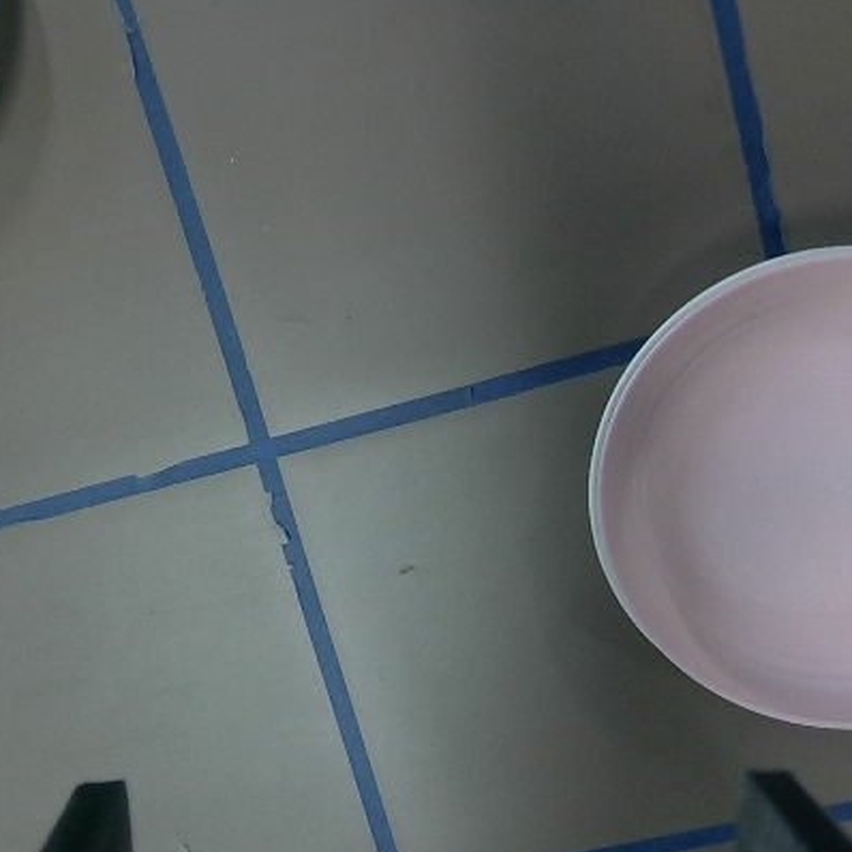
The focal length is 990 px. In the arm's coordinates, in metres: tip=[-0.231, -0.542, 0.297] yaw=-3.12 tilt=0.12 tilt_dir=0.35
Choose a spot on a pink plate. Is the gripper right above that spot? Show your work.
Pink plate: pixel (784, 536)
Going straight down, the gripper lands at: (459, 465)
Offset right in the image ≈ 0.143 m
Offset up in the image ≈ -0.031 m
Image right, in the arm's axes = (cos(yaw), sin(yaw)) = (cos(-3.12), sin(-3.12)) = (-1.000, -0.022)
Image up, in the arm's axes = (-sin(yaw), cos(yaw)) = (0.022, -1.000)
Move = offset right × image right + offset up × image up = 0.143 × (-1.000, -0.022) + (-0.031) × (0.022, -1.000) = (-0.144, 0.028) m
New position = tip + move = (-0.231, -0.542) + (-0.144, 0.028) = (-0.375, -0.514) m
Length of the move = √((-0.144)² + 0.028²) = 0.147 m
Lined up (within 0.02 m)? 0.147 ≥ 0.02, so no
